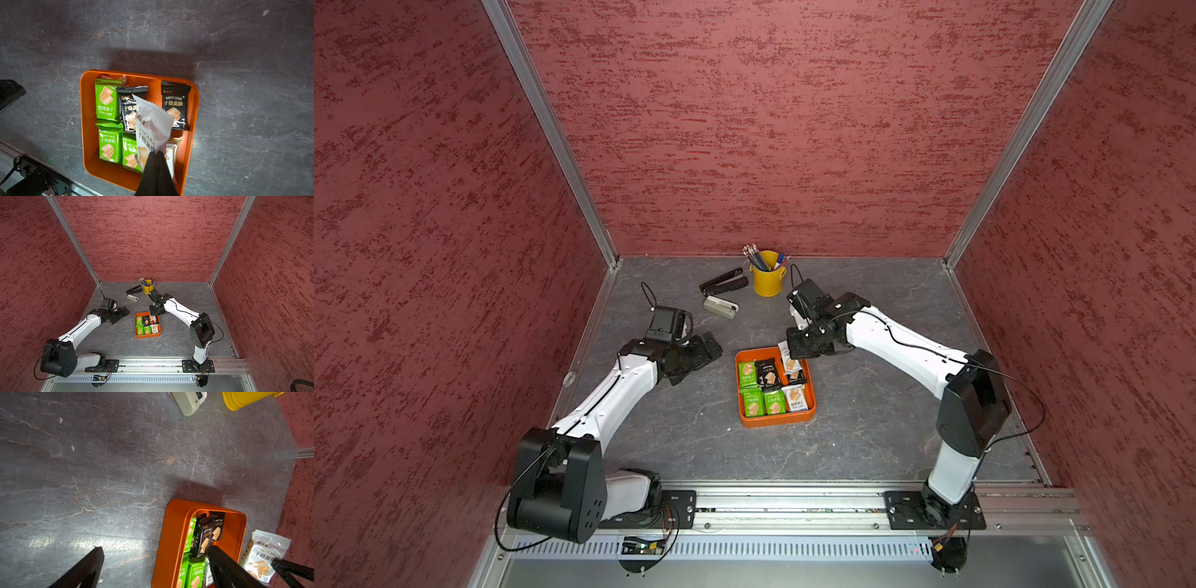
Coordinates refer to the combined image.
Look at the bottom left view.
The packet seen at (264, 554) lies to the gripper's right.
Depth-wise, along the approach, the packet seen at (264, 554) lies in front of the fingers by 5 centimeters.
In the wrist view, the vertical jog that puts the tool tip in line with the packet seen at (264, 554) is 8 centimeters down.
